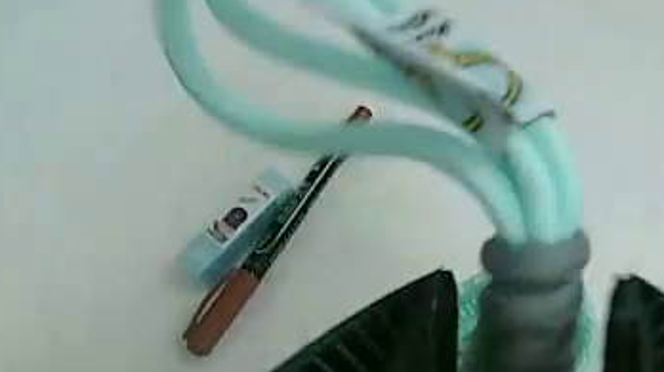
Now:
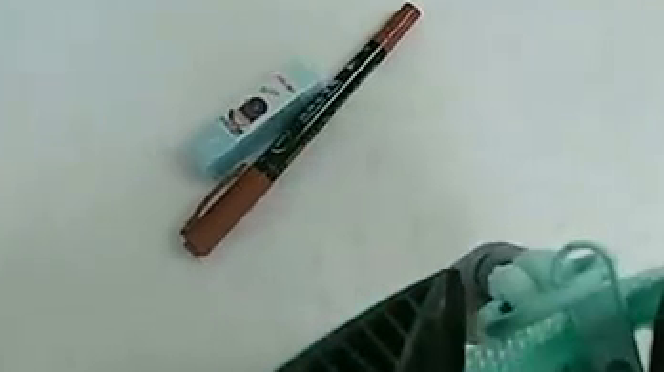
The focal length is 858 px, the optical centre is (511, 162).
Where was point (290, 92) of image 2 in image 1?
[266, 198]
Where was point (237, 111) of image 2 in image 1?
[221, 221]
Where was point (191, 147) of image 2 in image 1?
[183, 260]
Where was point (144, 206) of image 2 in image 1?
[146, 320]
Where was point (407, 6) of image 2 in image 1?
[360, 109]
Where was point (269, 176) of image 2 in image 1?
[257, 275]
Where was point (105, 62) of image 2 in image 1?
[99, 198]
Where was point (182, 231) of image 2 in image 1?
[183, 336]
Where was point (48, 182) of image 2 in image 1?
[58, 312]
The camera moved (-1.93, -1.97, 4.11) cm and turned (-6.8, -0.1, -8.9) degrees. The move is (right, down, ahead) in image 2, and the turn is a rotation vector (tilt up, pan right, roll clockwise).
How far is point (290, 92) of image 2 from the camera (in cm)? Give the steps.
In image 1: (266, 198)
Lens distortion: small
Without the rotation = (266, 198) rotated by (6.8, 0.1, 8.9) degrees = (272, 58)
Parallax in y = 58 − 92 = -34 px
Pixels from centre = 58 − 162 = -104 px
Depth = (focal length × move down − pixels from centre × move ahead) ÷ parallax = (858 × (-1.97) − (-104) × 4.11) ÷ (-34) = (-1690.26 − (-427.44)) ÷ (-34) = -1262.82 ÷ (-34) = 37.1 cm
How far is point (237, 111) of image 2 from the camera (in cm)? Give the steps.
In image 1: (221, 221)
Lens distortion: small
Without the rotation = (221, 221) rotated by (6.8, 0.1, 8.9) degrees = (224, 74)
Parallax in y = 74 − 111 = -37 px
Pixels from centre = 74 − 162 = -88 px
Depth = (focal length × move down − pixels from centre × move ahead) ÷ parallax = (858 × (-1.97) − (-88) × 4.11) ÷ (-37) = (-1690.26 − (-361.68)) ÷ (-37) = -1328.58 ÷ (-37) = 35.9 cm
